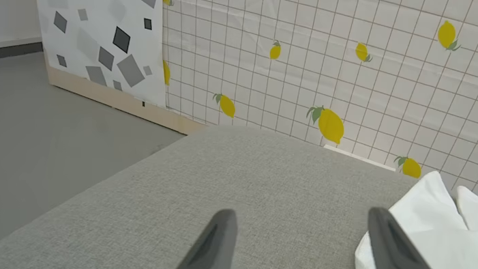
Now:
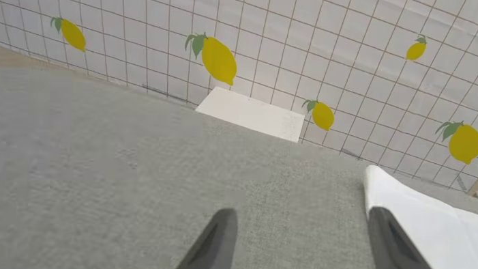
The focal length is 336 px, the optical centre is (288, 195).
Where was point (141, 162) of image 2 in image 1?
[329, 173]
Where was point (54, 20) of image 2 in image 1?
[215, 95]
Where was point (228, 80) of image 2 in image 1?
[336, 140]
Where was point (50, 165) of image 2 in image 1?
[289, 170]
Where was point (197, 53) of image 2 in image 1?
[315, 120]
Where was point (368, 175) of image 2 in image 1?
[456, 191]
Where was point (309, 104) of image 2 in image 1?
[400, 159]
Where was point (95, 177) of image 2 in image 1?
[311, 177]
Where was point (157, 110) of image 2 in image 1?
[326, 150]
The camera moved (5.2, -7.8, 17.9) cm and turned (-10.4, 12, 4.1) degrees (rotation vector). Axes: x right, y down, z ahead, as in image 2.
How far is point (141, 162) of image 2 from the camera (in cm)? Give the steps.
Same point in image 1: (329, 173)
Lens distortion: small
With the camera's turn undone = (329, 173) rotated by (10.4, -12, -4.1) degrees = (254, 110)
Parallax in x = 254 - 141 = 113 px
Pixels from centre = 254 - 288 = -34 px
Depth = (focal length * move right - pixels from centre * move ahead) / parallax = (336 * 5.2 - (-34) * 17.9) / 113 = (1747.2 - (-608.6)) / 113 = 2355.8 / 113 = 20.8 cm
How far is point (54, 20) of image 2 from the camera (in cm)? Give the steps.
Same point in image 1: (215, 95)
Lens distortion: too large to triangulate
Depth by eye ≈ 70.0 cm
